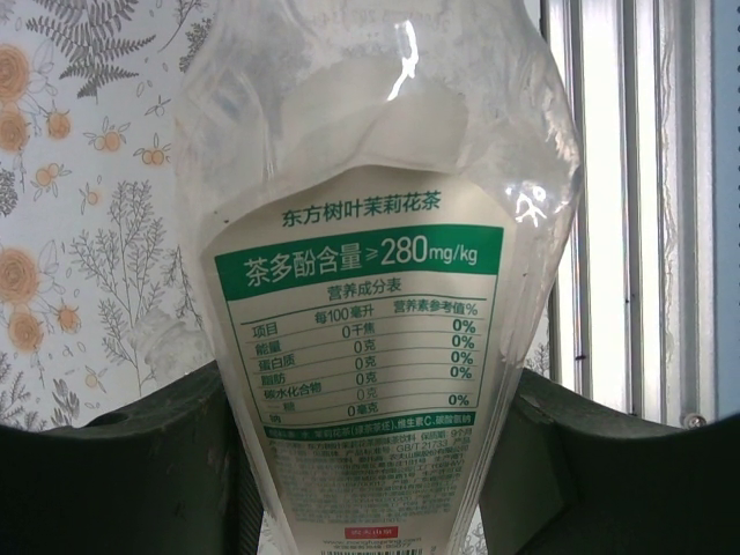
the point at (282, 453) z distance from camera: 3 inches
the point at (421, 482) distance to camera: 3 inches
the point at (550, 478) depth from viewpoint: 3 inches
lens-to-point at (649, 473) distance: 2 inches
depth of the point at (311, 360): 3 inches
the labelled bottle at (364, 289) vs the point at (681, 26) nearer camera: the labelled bottle at (364, 289)
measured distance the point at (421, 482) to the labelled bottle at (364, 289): 2 inches
